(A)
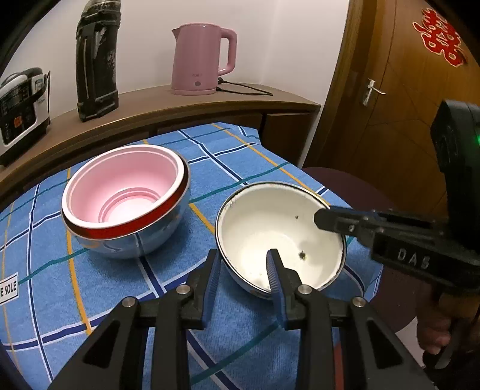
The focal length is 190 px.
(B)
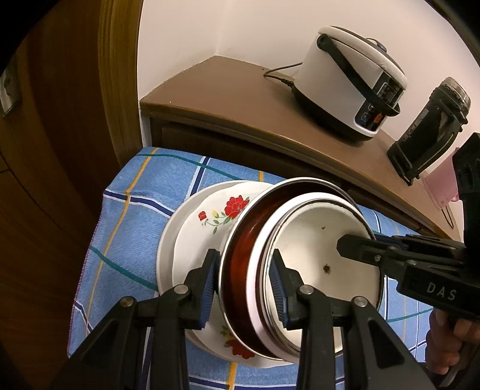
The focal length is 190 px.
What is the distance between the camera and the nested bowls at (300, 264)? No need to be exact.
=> Looks like 0.14 meters.
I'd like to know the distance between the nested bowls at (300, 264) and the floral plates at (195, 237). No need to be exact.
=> 0.09 meters
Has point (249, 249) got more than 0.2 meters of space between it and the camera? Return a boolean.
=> false
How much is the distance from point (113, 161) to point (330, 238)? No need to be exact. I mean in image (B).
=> Estimated: 0.29 meters.
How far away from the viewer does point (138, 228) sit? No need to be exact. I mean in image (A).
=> It's 0.11 meters away.
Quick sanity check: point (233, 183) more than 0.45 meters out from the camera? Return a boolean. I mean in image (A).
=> false
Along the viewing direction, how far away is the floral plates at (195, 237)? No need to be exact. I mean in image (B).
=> Looks like 0.15 meters.
